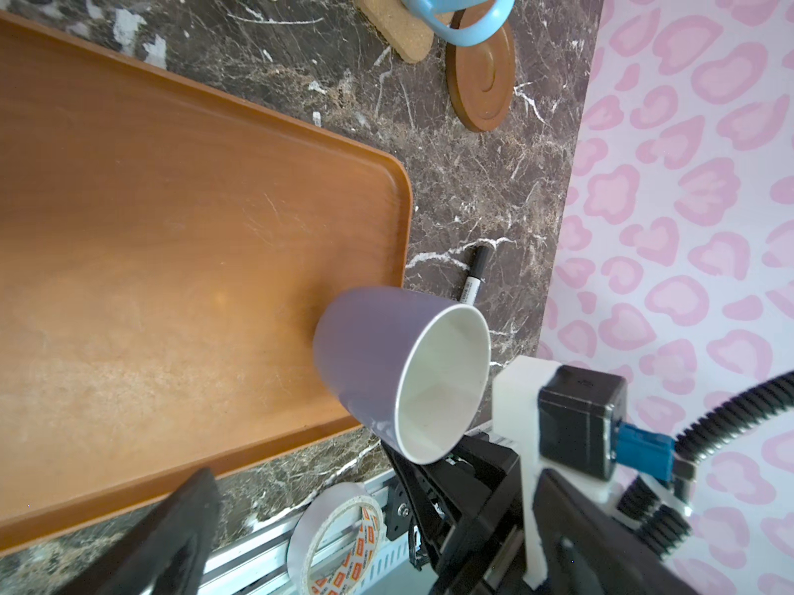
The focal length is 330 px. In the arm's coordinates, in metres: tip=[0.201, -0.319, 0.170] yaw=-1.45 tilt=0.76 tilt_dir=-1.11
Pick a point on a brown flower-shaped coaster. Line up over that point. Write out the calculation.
Brown flower-shaped coaster: pixel (479, 67)
Going straight down, the gripper lands at: (198, 339)
Offset right in the image ≈ 0.277 m
Offset up in the image ≈ 0.203 m
Image right, in the arm's axes = (cos(yaw), sin(yaw)) = (cos(-1.45), sin(-1.45)) = (0.121, -0.993)
Image up, in the arm's axes = (-sin(yaw), cos(yaw)) = (0.993, 0.121)
Move = offset right * image right + offset up * image up = 0.277 * (0.121, -0.993) + 0.203 * (0.993, 0.121) = (0.235, -0.250) m
New position = tip + move = (0.201, -0.319) + (0.235, -0.250) = (0.436, -0.569) m
Length of the move = sqrt(0.235^2 + (-0.250)^2) = 0.343 m
Lined up before the move (within 0.02 m)? 0.343 >= 0.02, so no
